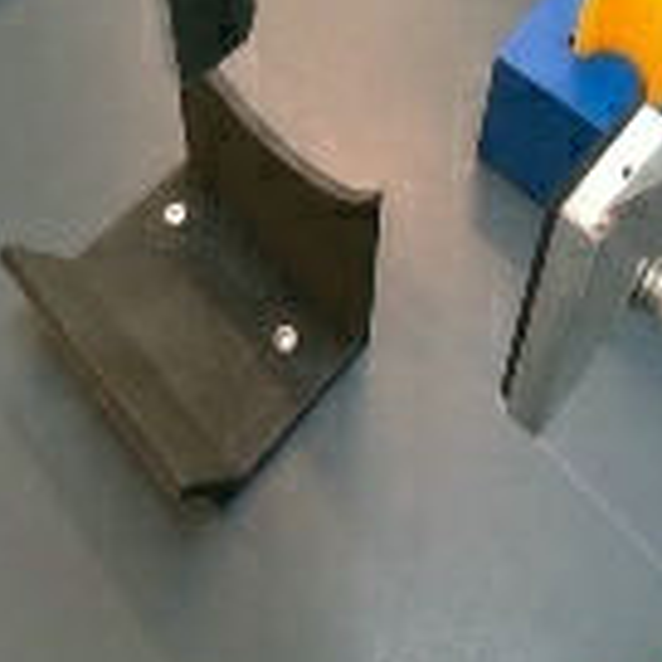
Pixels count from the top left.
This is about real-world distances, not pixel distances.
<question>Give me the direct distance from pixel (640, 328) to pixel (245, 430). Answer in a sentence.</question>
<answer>My estimate is 18.5 cm.</answer>
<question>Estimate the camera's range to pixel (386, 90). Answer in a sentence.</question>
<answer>The depth is 41.9 cm.</answer>
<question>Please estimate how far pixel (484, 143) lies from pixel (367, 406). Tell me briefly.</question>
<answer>Estimated: 13.0 cm.</answer>
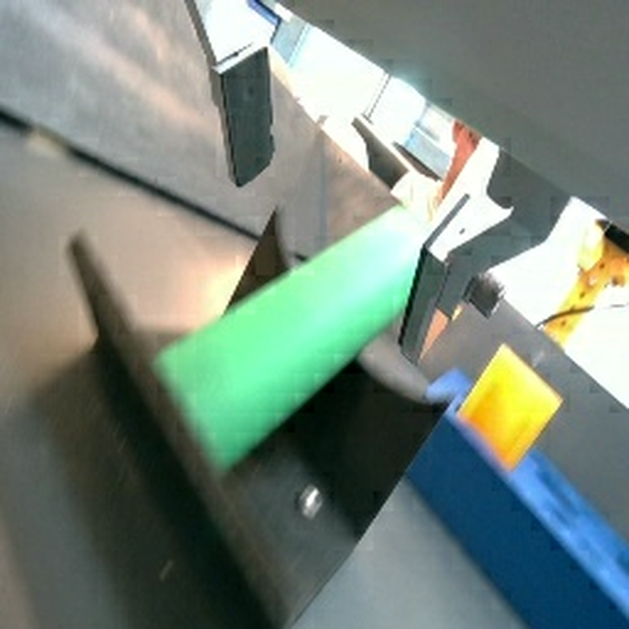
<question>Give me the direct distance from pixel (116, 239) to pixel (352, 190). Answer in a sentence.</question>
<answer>My estimate is 48.7 cm.</answer>
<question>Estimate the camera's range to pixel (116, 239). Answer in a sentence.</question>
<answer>The depth is 24.6 cm.</answer>
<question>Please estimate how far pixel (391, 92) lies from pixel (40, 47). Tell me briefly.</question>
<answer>Estimated: 382.7 cm.</answer>
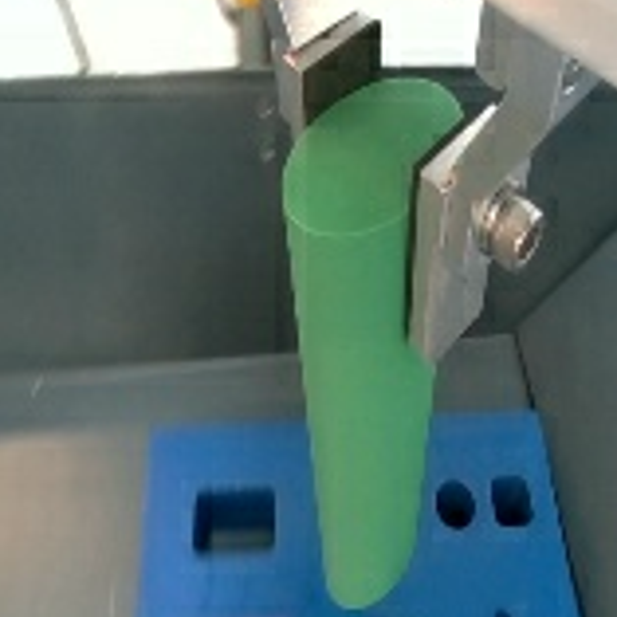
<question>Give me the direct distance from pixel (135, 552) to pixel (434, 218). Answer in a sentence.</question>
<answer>My estimate is 31.0 cm.</answer>
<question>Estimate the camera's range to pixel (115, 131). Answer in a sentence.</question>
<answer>The depth is 34.9 cm.</answer>
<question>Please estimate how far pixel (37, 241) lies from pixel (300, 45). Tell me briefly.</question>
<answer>Estimated: 28.6 cm.</answer>
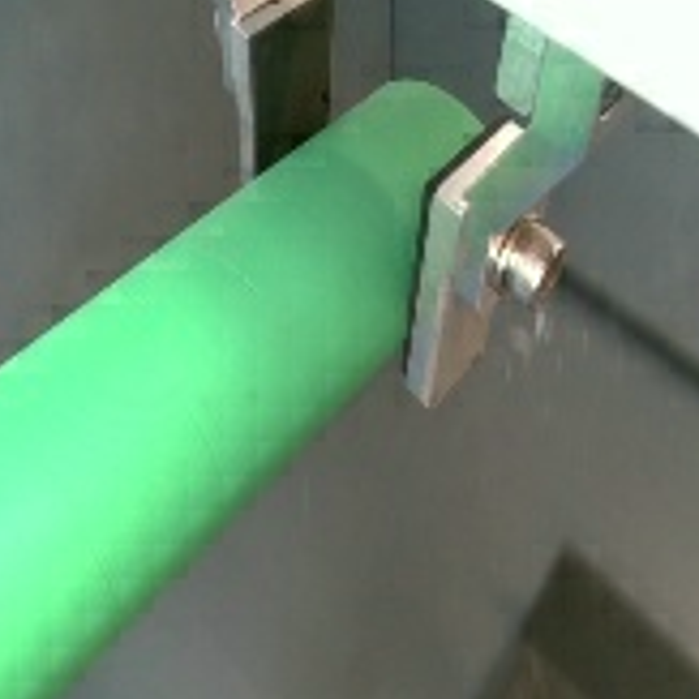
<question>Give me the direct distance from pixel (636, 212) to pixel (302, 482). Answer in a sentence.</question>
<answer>My estimate is 21.3 cm.</answer>
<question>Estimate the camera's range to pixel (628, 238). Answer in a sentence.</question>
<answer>The depth is 37.9 cm.</answer>
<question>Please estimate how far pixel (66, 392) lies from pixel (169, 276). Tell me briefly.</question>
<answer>Estimated: 2.6 cm.</answer>
